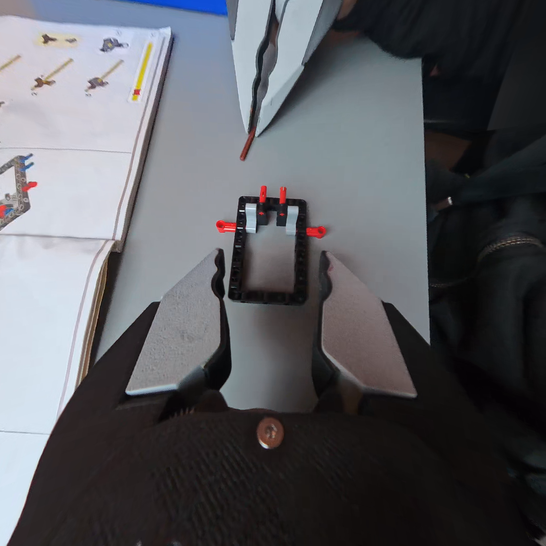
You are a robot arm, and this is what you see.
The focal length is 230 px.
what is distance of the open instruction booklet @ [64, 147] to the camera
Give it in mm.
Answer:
around 202 mm
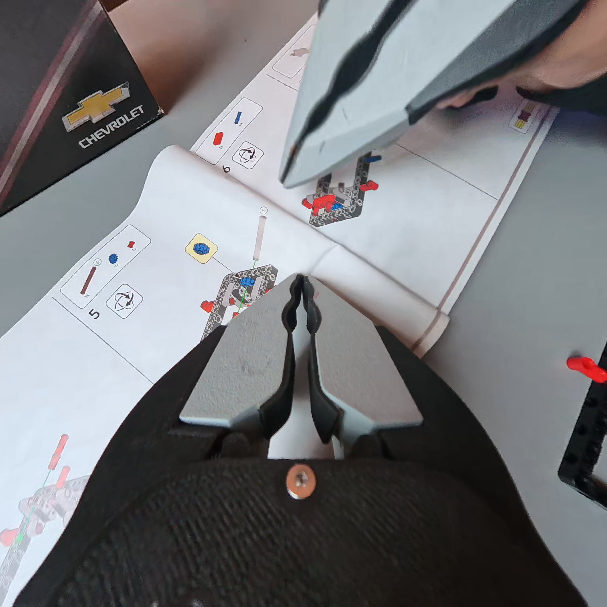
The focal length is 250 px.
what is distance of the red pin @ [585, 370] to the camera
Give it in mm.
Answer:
around 137 mm
